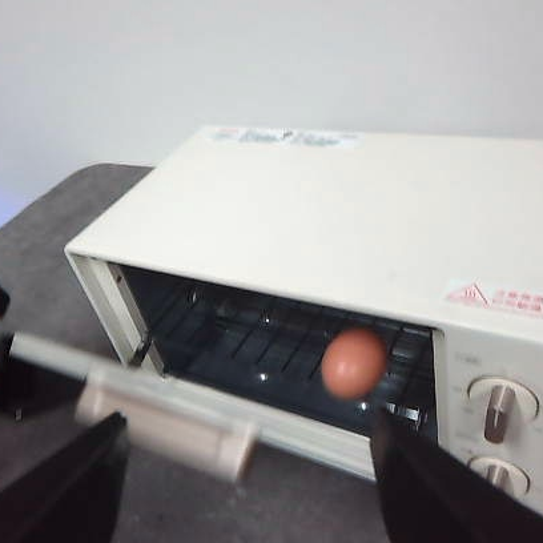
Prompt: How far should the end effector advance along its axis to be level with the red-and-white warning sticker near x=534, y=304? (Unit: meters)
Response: Looks like 0.187 m.

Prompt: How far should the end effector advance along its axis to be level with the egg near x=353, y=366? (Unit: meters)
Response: Looks like 0.264 m.

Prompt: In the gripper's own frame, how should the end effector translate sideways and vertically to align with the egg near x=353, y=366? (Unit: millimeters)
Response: Move the gripper 73 mm right and 131 mm down.

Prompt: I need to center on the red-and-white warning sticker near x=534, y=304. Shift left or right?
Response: Right, that's it.

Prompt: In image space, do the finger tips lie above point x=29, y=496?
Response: Yes.

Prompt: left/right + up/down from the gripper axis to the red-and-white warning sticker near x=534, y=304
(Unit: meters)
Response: Shift 0.150 m right and 0.052 m down.

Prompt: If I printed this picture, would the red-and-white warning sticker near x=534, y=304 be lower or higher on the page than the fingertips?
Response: In the picture, the red-and-white warning sticker near x=534, y=304 appears higher than the fingertips.

